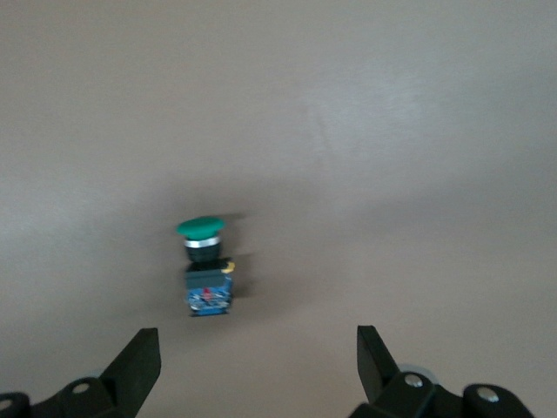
Aiming the tool tip at the small green-capped push button without moving forward requires 51mm left and 33mm up.
The gripper's remaining advance to be level with the small green-capped push button is 107mm.
